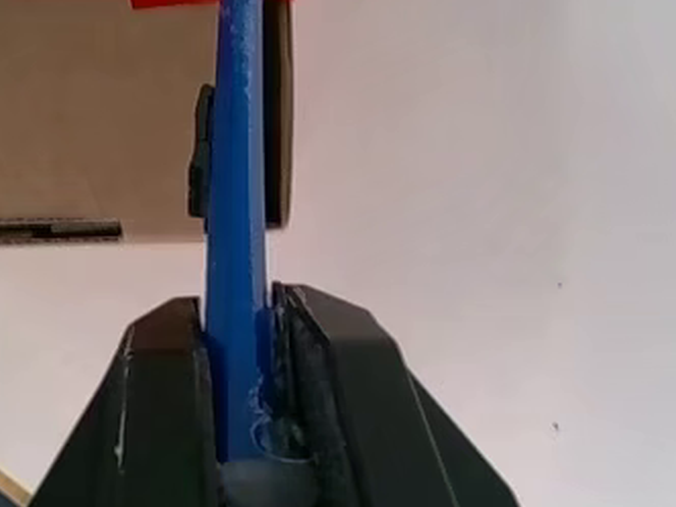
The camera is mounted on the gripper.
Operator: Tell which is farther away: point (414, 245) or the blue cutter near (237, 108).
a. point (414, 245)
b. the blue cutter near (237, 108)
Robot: a
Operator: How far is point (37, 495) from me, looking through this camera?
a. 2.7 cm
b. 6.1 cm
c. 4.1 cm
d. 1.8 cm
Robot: b
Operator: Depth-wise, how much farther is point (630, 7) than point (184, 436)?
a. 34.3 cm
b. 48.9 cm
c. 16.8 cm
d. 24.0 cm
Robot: c
